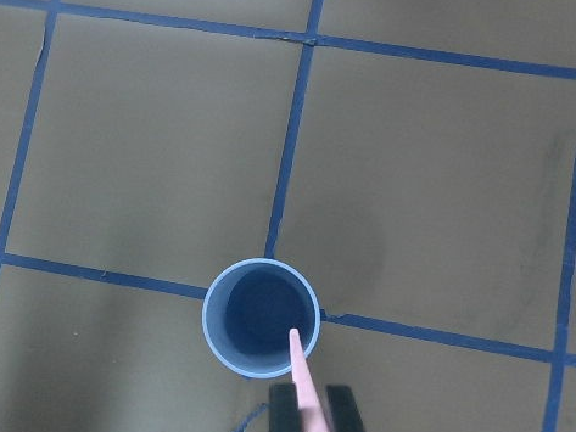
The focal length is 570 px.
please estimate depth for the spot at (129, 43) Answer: 50.9 centimetres.
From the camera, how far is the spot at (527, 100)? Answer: 48.1 centimetres.
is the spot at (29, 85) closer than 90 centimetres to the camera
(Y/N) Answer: Y.
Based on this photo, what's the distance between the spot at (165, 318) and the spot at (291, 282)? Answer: 11.8 centimetres.
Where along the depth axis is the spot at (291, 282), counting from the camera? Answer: 44.5 centimetres.
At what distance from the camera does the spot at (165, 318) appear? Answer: 47.9 centimetres.
